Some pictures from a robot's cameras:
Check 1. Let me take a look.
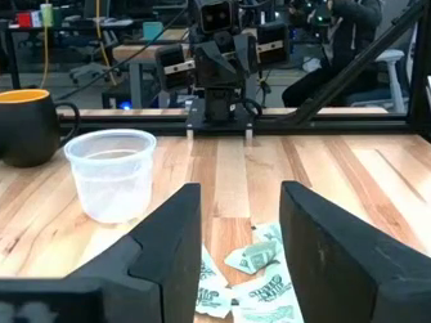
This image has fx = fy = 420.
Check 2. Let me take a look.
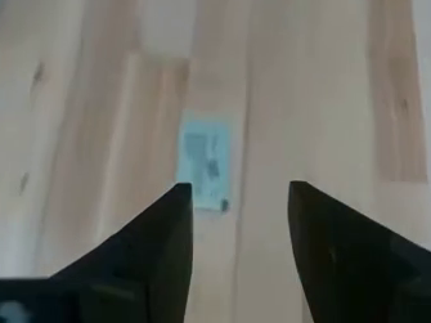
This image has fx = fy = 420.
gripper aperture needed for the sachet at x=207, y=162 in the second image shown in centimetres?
The sachet at x=207, y=162 in the second image shown: about 3.4 cm.
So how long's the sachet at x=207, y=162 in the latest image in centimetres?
around 6.0 cm
